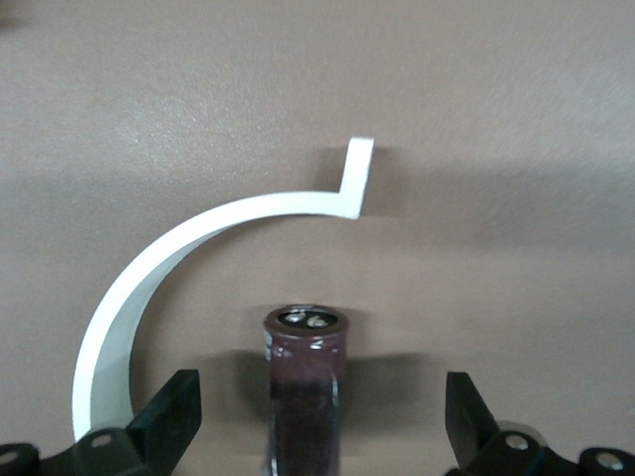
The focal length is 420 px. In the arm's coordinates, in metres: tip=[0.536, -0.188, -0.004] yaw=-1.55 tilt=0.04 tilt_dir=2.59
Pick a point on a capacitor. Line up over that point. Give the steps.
Capacitor: at (305, 395)
Where the gripper would land: (322, 394)
Error right in the image ≈ -0.004 m
Error up in the image ≈ 0.013 m
Image right, in the arm's axes = (cos(yaw), sin(yaw)) = (cos(-1.55), sin(-1.55)) = (0.021, -1.000)
Image up, in the arm's axes = (-sin(yaw), cos(yaw)) = (1.000, 0.021)
Move = error right * image right + error up * image up = -0.004 * (0.021, -1.000) + 0.013 * (1.000, 0.021) = (0.013, 0.004) m
Target = tip + move = (0.536, -0.188) + (0.013, 0.004) = (0.549, -0.184) m
Distance to move = sqrt(0.013^2 + 0.004^2) = 0.014 m
Lined up already (within 0.02 m)? 0.014 < 0.02, so yes
